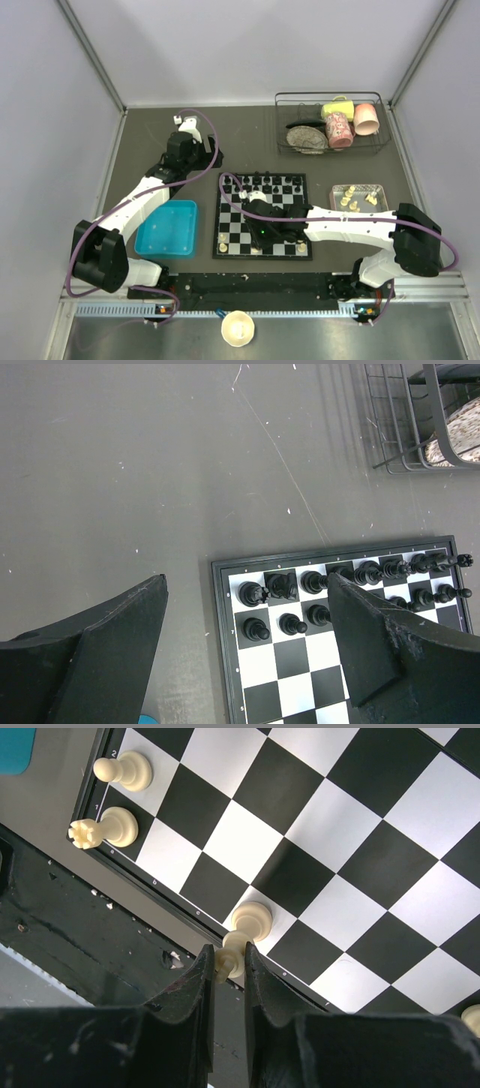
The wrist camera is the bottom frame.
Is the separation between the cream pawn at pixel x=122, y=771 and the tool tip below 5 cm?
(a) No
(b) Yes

(a)

